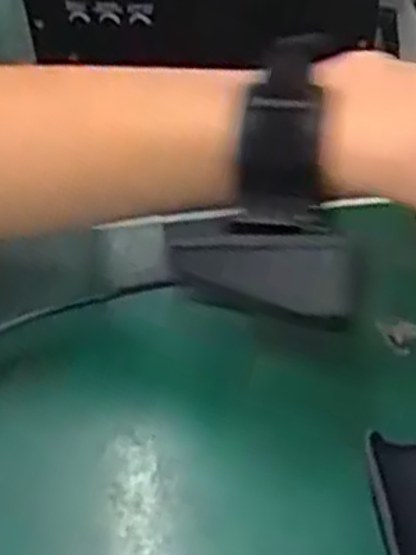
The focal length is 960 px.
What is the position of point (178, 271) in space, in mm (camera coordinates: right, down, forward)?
(-11, -2, 371)

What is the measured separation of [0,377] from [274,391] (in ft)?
0.376

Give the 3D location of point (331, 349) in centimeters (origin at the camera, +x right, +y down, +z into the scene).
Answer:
(5.1, 3.0, 39.9)

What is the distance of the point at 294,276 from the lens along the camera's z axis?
346 mm

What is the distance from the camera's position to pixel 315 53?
1.159ft

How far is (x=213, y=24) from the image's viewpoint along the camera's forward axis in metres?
0.484

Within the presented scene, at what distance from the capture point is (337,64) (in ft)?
1.136

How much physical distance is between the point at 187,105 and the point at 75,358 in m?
0.123

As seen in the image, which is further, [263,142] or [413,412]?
[413,412]

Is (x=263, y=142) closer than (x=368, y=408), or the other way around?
(x=263, y=142)

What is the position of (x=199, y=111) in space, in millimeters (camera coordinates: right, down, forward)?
(-3, -60, 347)

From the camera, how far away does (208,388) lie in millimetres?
398

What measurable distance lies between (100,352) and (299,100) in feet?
0.472

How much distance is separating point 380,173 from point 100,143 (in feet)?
0.350

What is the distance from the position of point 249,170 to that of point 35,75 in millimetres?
93

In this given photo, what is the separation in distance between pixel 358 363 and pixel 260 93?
4.84 inches

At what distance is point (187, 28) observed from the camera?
1.604 ft

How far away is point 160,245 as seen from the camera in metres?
0.369

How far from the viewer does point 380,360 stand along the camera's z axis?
1.306 feet

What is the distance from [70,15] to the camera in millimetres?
496
